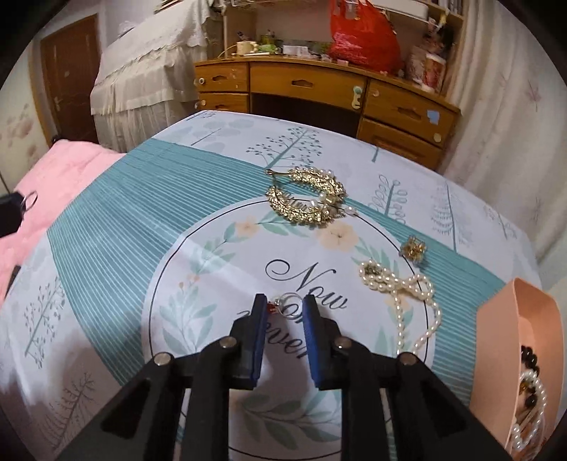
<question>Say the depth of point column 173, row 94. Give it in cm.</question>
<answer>84.8 cm</answer>
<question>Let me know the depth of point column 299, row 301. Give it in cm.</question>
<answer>13.4 cm</answer>
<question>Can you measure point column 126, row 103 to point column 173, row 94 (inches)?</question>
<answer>20.4 in</answer>
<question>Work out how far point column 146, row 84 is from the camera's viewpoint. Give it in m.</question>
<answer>0.801 m</answer>
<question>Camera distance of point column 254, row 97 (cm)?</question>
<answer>82.1 cm</answer>
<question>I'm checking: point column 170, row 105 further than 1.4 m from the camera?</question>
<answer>no</answer>
